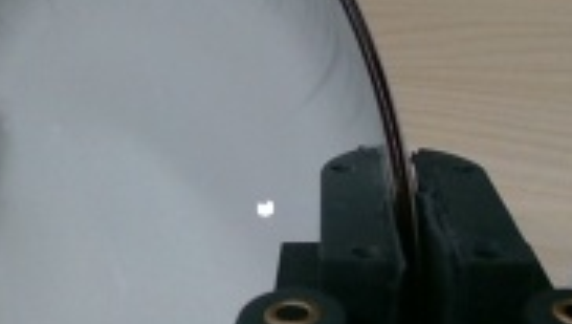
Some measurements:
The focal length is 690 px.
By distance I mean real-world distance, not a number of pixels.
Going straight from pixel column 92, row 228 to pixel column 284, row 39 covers 8 cm.
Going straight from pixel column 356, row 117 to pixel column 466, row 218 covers 3 cm.
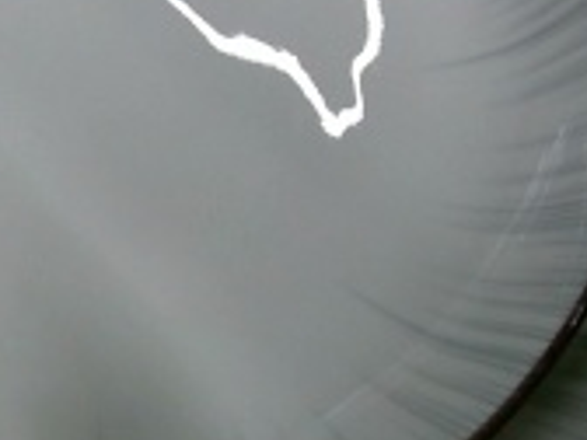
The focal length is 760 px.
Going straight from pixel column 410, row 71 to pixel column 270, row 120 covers 3 cm.
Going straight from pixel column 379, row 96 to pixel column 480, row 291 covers 5 cm.
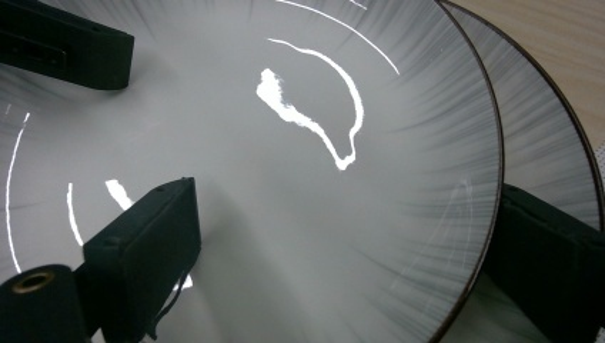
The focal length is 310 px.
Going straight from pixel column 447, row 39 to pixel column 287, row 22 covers 7 cm.
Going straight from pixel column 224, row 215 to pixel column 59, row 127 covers 8 cm.
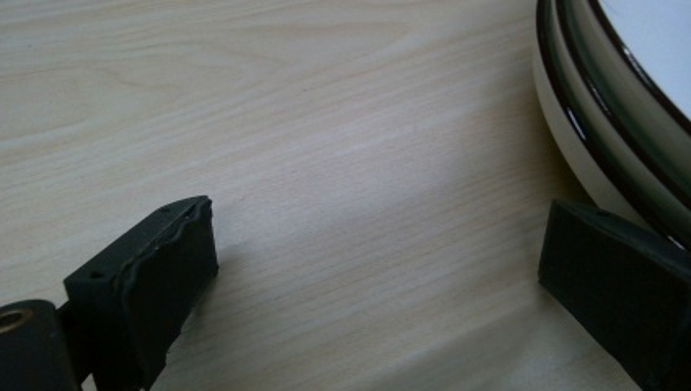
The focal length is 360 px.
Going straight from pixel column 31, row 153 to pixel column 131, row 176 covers 4 cm.
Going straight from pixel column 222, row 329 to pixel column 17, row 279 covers 6 cm.
